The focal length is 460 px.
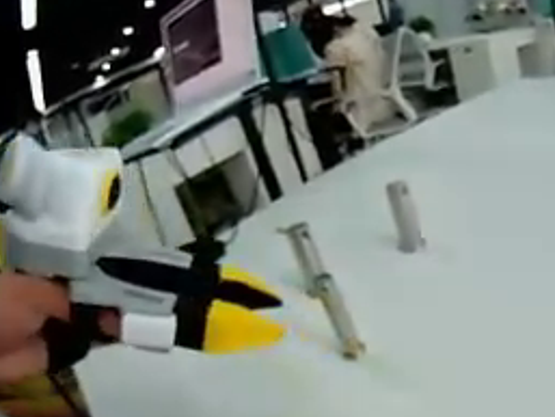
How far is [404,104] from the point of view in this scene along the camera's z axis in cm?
245.2

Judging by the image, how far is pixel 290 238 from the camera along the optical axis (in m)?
0.388

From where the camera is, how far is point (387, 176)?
0.643 m

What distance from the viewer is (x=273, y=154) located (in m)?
2.338

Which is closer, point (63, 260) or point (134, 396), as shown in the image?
point (63, 260)

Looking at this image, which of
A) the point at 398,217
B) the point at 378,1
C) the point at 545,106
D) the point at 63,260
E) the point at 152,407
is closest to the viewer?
the point at 63,260

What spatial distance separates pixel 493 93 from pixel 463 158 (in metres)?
0.485

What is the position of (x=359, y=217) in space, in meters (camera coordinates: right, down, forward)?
(0.097, 0.010, 0.534)

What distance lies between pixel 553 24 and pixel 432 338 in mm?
4091

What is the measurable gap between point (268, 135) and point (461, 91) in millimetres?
1912

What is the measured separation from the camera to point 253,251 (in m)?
0.560

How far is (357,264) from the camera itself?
424 millimetres

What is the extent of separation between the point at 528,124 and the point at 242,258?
50.1 centimetres

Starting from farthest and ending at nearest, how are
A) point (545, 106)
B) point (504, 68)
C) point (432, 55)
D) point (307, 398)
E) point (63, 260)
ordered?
point (432, 55), point (504, 68), point (545, 106), point (307, 398), point (63, 260)

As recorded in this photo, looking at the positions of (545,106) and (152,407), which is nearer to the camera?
(152,407)

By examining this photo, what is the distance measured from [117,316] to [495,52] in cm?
355.7

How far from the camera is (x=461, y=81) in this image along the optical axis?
335.3 centimetres

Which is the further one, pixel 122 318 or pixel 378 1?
pixel 378 1

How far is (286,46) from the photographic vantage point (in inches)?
76.34

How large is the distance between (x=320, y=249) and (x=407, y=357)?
0.221m

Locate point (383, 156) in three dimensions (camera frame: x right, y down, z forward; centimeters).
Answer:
(17.2, -8.7, 74.3)

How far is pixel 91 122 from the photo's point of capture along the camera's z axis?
5.291m

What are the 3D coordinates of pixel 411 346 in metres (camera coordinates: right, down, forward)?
(0.087, 0.092, 0.285)
